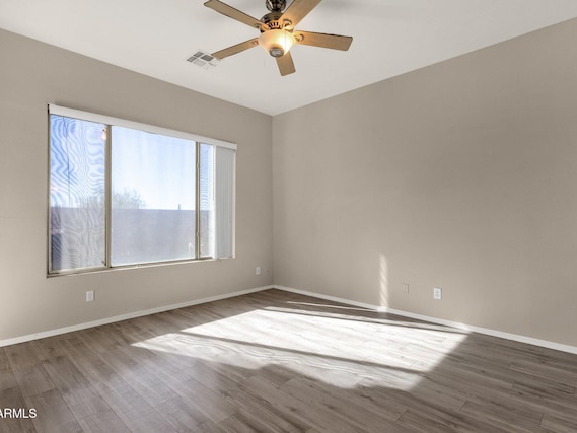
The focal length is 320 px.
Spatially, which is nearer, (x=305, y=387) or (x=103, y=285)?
(x=305, y=387)

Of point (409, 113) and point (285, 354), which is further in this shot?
point (409, 113)

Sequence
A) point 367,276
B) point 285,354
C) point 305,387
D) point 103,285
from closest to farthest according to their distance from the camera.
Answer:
point 305,387 → point 285,354 → point 103,285 → point 367,276

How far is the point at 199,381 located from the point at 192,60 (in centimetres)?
318

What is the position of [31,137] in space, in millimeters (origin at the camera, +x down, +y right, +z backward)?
(-764, -2478, -3042)

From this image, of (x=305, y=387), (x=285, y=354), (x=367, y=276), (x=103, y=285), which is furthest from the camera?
(x=367, y=276)

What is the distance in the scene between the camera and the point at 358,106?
4236mm

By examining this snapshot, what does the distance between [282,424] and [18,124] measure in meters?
3.46

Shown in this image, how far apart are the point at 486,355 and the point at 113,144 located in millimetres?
4312

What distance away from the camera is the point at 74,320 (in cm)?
326

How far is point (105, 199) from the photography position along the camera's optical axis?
355 cm

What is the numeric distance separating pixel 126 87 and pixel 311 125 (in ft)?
8.25

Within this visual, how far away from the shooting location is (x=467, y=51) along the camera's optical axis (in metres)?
3.31

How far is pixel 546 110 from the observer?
2904 mm

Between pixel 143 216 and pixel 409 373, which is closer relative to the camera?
pixel 409 373

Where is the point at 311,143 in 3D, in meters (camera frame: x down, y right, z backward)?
(-1.11, 0.36, -4.80)

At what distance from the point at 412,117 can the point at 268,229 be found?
276 centimetres

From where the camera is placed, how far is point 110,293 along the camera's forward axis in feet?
11.6

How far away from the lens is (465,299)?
334cm

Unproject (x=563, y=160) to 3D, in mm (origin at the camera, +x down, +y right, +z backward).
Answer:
(-498, 2455, -2818)

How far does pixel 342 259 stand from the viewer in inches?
174

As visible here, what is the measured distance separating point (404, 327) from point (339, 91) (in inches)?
123

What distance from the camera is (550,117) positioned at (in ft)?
9.46
